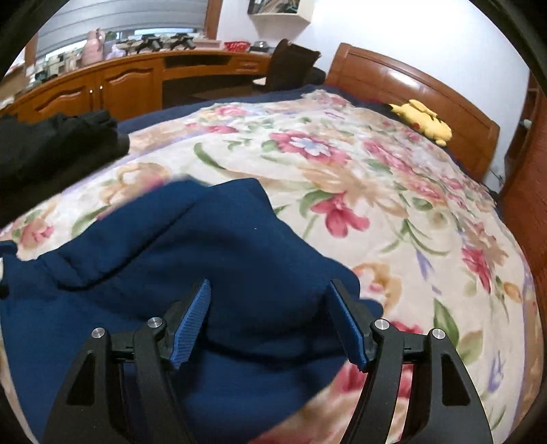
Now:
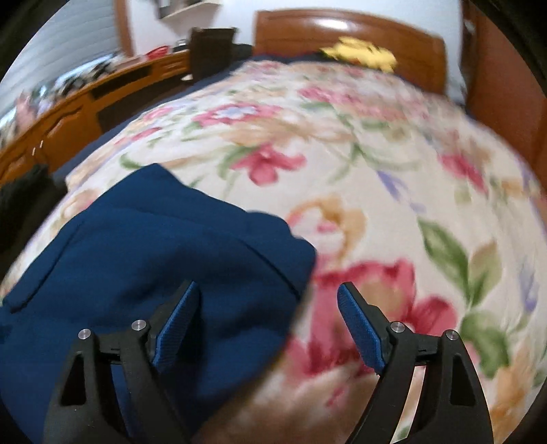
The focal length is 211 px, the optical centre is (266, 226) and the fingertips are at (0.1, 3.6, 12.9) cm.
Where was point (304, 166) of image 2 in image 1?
[367, 228]
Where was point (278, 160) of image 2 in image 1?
[348, 215]
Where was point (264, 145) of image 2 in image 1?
[338, 195]
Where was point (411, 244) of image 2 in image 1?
[425, 316]
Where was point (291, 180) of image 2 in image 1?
[356, 238]
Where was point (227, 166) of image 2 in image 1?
[307, 205]
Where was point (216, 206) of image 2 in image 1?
[298, 241]
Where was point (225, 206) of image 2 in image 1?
[306, 245]
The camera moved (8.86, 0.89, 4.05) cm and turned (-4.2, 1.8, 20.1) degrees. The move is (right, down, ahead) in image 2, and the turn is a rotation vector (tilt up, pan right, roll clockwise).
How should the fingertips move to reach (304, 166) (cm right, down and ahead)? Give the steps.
Match in image 1: (367, 228)
Lens distortion: too large to triangulate
Depth ≈ 27.4 cm
Right of the camera ≈ 5.0 cm
Down from the camera ≈ -8.1 cm
From the fingertips = (right, down, depth) − fingertips = (5.0, -8.1, 27.4) − (0.1, 3.6, 12.9) = (4.9, -11.7, 14.5) cm
Between the fingers? no
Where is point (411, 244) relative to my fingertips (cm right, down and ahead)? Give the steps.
Match in image 1: (425, 316)
Lens distortion: too large to triangulate
Depth ≈ 18.0 cm
Right of the camera ≈ 14.9 cm
Down from the camera ≈ 1.8 cm
From the fingertips = (right, down, depth) − fingertips = (14.9, 1.8, 18.0) − (0.1, 3.6, 12.9) = (14.8, -1.8, 5.1) cm
Between the fingers? no
